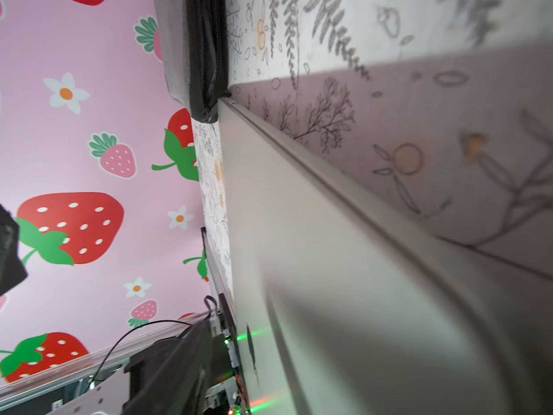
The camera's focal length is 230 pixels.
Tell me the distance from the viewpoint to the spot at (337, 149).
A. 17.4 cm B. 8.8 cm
B.
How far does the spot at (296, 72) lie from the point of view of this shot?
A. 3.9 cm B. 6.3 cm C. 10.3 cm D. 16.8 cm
C.
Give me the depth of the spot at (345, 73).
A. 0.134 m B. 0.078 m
B.
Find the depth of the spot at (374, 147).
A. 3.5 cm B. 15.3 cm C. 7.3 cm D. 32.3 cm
C.
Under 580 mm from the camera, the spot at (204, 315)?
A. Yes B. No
B.
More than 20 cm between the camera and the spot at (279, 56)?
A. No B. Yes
A.
